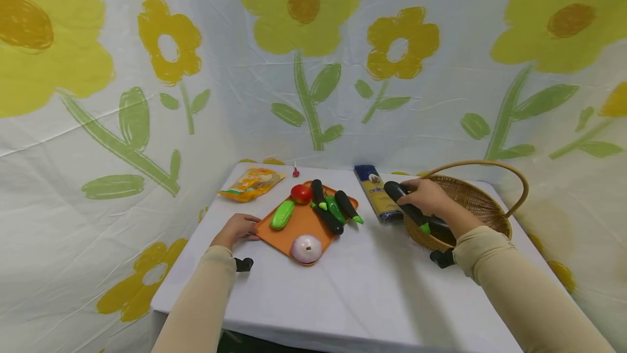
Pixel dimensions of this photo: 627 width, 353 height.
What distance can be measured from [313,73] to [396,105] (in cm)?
27.7

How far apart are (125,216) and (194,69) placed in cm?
44.9

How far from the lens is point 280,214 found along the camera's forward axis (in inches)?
26.71

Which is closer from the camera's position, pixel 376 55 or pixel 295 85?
pixel 376 55

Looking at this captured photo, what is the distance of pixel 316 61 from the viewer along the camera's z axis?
63.5cm

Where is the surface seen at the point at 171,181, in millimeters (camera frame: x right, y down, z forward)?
(-398, 15, 648)

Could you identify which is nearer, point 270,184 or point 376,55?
point 376,55

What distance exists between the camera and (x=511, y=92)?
0.653 m

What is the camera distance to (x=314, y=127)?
0.791m

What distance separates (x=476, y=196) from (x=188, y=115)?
2.899ft

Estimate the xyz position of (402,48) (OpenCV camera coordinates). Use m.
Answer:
(0.237, -0.371, 0.602)

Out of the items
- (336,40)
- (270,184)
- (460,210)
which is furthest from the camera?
(270,184)

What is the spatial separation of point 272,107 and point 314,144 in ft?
0.670

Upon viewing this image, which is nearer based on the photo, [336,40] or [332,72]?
[336,40]

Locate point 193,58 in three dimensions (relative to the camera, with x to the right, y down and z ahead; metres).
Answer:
(-0.316, -0.348, 0.612)

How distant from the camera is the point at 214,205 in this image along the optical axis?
76.2 cm

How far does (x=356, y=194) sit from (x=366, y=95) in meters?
0.363

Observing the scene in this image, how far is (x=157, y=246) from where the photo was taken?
659 millimetres

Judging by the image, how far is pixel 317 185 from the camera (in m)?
0.800

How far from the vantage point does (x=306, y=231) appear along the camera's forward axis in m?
0.679

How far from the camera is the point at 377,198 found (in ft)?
2.521

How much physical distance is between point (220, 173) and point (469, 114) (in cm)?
88.2

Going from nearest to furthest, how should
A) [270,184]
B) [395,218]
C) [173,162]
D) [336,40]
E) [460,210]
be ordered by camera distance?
[460,210] → [336,40] → [173,162] → [395,218] → [270,184]
